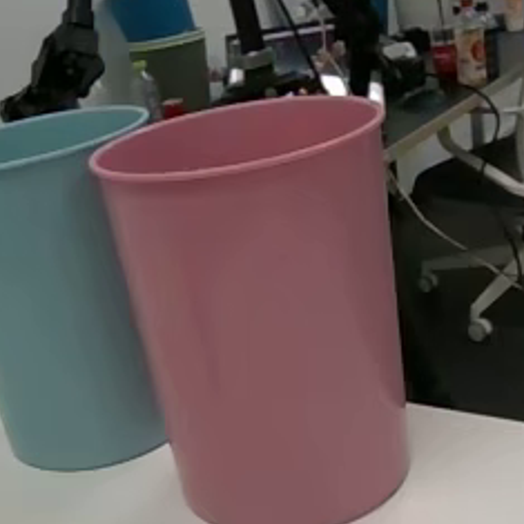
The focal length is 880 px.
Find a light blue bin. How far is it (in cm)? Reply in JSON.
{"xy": [41, 286], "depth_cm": 56.0}
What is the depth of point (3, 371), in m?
0.602
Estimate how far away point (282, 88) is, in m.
1.087
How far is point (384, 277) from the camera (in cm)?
48.7
